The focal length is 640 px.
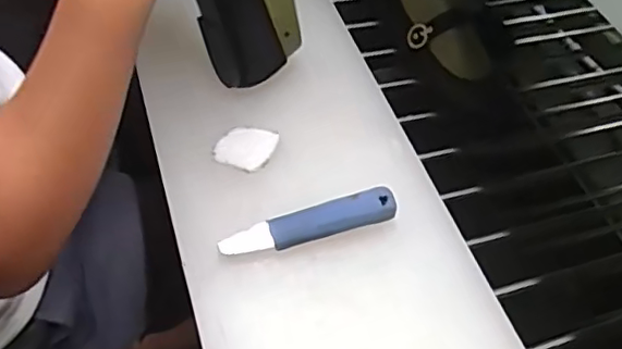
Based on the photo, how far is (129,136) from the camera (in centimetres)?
83.1

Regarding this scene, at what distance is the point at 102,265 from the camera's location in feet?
2.545

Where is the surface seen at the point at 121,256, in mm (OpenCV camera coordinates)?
(-224, 98, 785)

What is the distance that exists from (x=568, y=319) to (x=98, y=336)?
1.687 ft

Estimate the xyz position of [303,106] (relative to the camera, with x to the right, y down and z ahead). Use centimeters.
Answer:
(-0.7, -7.1, 66.9)

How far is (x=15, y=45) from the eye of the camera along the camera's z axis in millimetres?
819

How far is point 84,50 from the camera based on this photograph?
0.491 meters

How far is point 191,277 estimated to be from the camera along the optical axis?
53.7cm

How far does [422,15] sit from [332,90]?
0.194 metres

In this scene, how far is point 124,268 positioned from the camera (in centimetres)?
78.1

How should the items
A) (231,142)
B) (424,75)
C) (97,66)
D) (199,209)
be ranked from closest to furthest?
(97,66) < (199,209) < (231,142) < (424,75)

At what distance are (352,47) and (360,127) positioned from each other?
0.081 m

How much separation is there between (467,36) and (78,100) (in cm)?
46.3

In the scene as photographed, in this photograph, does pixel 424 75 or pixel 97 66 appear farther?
pixel 424 75

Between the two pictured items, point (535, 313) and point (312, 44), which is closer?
point (535, 313)

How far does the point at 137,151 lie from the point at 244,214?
1.095ft

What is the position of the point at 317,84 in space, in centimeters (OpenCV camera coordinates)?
(0.8, -9.3, 66.8)

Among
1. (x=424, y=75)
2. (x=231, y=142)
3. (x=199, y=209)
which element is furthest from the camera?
(x=424, y=75)

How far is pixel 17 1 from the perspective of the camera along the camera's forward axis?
2.572ft

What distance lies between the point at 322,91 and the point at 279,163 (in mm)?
97

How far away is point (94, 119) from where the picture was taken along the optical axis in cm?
49.5

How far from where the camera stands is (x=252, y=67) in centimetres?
75.4

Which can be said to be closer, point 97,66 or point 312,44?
point 97,66
